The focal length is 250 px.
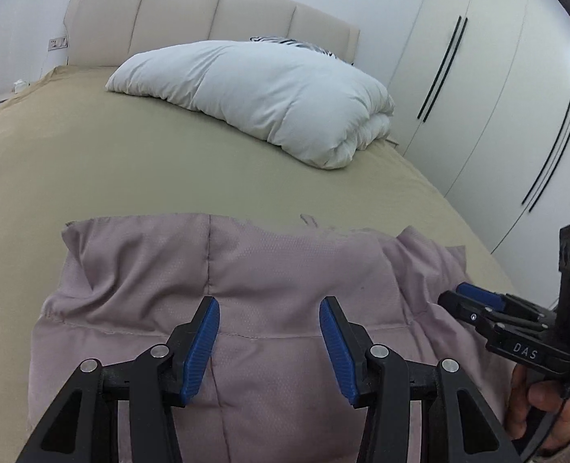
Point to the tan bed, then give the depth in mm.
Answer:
(115, 173), 324 mm

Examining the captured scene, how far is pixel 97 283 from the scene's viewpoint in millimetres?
137

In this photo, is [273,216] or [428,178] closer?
[273,216]

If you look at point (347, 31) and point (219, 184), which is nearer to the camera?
point (219, 184)

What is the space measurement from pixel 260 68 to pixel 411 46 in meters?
1.898

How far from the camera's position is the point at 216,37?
1061 mm

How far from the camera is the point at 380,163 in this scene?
70.2 centimetres

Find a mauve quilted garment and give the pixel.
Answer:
(277, 295)

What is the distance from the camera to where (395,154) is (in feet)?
2.824

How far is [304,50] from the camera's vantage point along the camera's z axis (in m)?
0.484

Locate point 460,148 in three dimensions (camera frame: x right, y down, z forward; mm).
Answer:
(1147, -549, 1293)

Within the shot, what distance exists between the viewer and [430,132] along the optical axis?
1494 millimetres

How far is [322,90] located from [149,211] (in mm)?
392

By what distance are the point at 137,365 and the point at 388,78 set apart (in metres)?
2.208

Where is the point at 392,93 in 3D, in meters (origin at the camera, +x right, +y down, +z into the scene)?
(0.900, -1.144, 1.730)

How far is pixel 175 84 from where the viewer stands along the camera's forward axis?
53.5 centimetres

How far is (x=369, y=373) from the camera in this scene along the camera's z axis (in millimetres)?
70

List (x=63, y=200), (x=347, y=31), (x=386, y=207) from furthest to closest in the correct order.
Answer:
1. (x=347, y=31)
2. (x=386, y=207)
3. (x=63, y=200)

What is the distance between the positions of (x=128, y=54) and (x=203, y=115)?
100.8 centimetres
